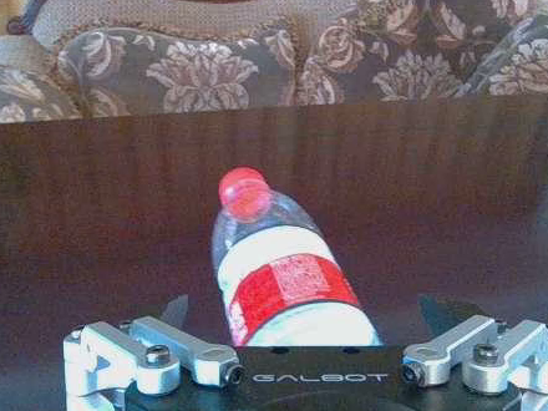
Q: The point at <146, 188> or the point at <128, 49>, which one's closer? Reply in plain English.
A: The point at <146, 188> sits closer.
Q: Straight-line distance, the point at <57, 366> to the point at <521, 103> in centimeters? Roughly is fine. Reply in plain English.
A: Straight line: 54 centimeters.
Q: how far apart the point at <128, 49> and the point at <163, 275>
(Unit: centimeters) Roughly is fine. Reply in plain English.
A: Roughly 113 centimeters in a straight line.
